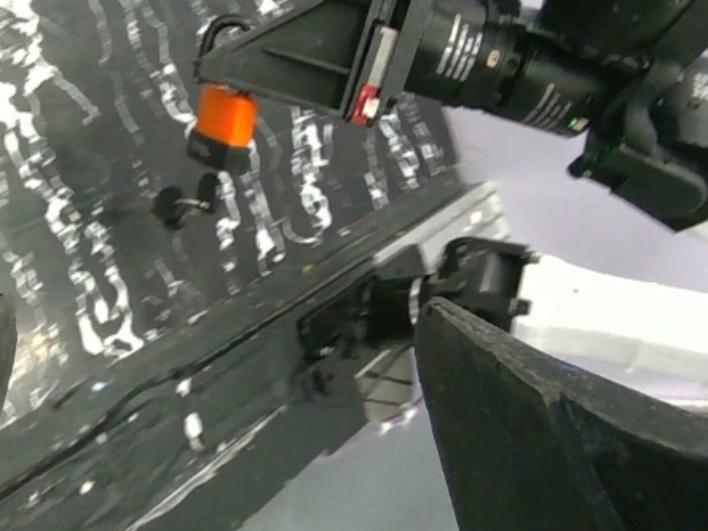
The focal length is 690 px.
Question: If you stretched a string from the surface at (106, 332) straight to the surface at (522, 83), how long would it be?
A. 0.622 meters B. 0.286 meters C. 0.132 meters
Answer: B.

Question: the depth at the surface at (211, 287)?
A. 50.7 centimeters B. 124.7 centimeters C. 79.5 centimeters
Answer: A.

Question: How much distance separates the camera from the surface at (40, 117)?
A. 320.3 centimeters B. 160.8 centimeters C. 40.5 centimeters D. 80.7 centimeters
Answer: C.

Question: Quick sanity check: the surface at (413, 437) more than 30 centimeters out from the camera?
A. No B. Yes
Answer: B.

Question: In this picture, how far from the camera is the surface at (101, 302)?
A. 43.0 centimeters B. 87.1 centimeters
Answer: A.

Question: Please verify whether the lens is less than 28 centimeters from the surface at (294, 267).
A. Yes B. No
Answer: B.

